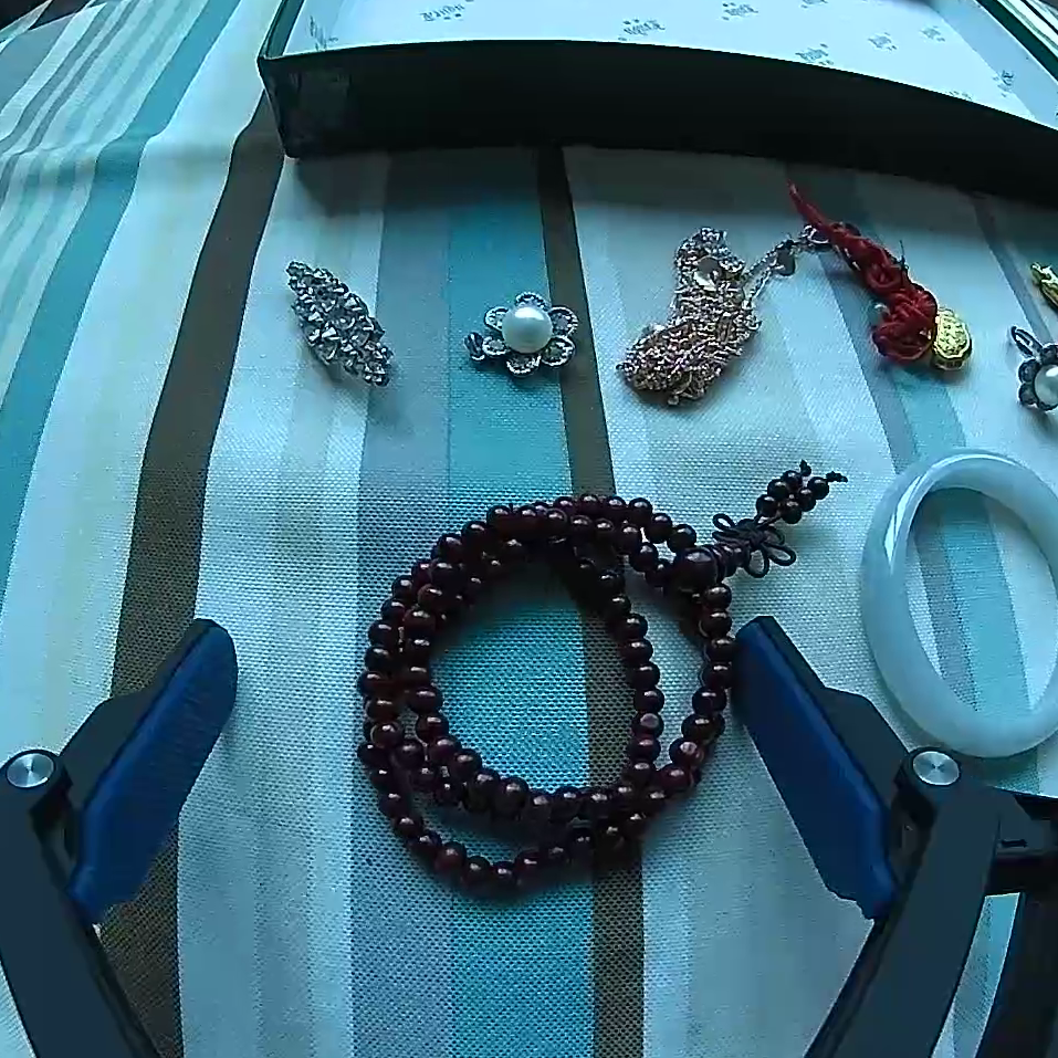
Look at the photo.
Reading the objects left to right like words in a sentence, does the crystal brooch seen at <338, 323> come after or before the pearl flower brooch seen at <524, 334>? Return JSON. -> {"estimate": "before"}
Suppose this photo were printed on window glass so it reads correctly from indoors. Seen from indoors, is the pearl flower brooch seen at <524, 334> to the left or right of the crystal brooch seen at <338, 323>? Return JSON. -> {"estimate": "right"}
